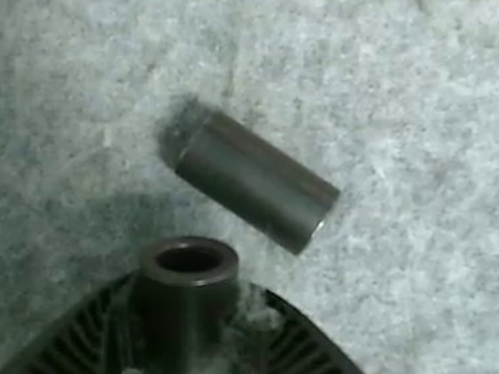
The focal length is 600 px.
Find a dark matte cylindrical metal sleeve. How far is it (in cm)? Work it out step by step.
Pixel: (238, 169)
Opposite edges: (191, 138), (321, 225)
Apparent size = √((321 - 191)² + (225 - 138)²) = 156 px
Physical size ≈ 3.3 cm
Depth = focal length · physical size / apparent size = 600 · 3.3 / 156 = 12.7 cm
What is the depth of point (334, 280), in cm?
13.5
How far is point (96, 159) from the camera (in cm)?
13.8
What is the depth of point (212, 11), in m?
0.149
